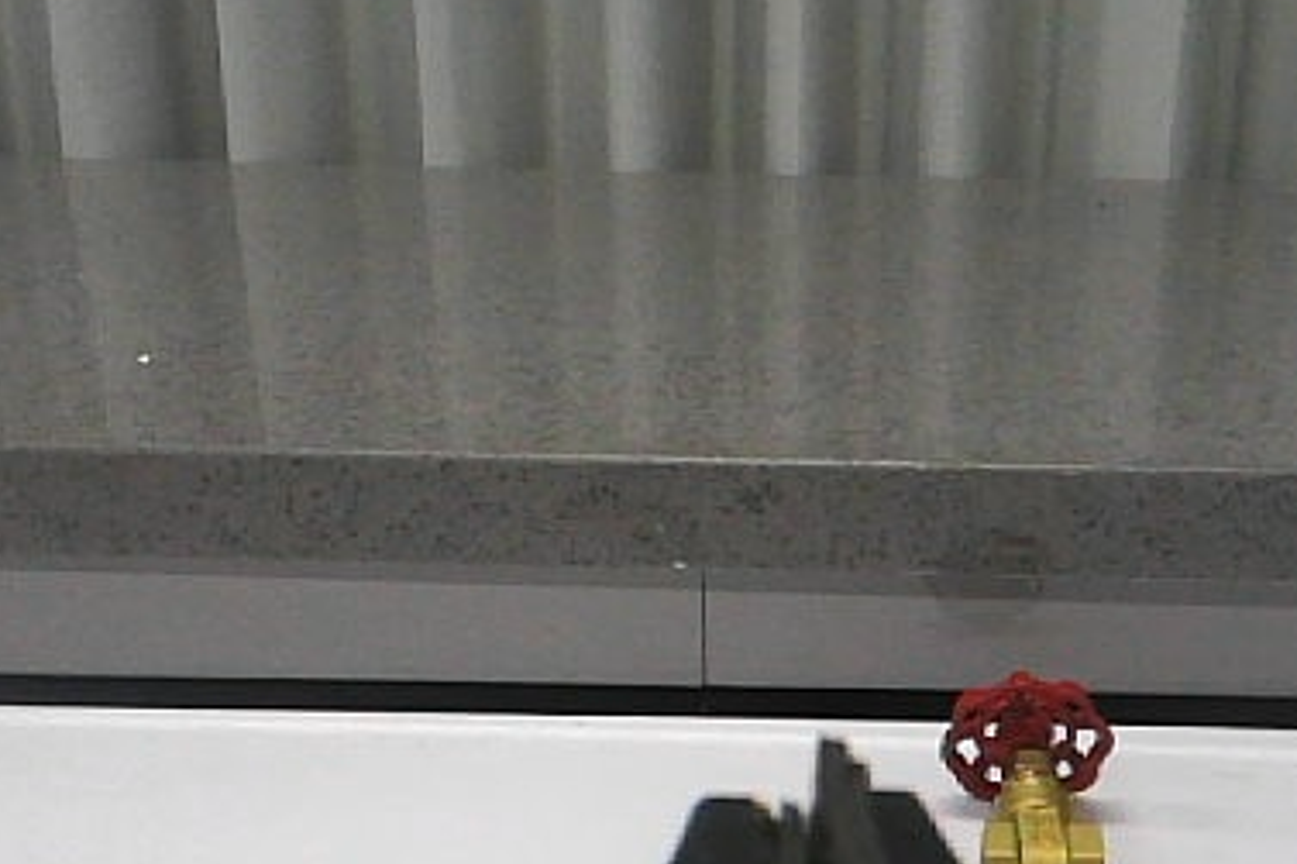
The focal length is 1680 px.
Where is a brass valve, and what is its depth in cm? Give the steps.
Location: (1040, 841)
Edges: (985, 831), (1099, 831)
Size in pixels = 1099 - 985 = 114 px
Actual size: about 3.2 cm
Depth = focal length * actual size / size in pixels = 1680 * 3.2 / 114 = 47.2 cm
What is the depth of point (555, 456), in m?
0.56
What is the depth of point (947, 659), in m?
0.59
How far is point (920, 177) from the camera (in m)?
1.11
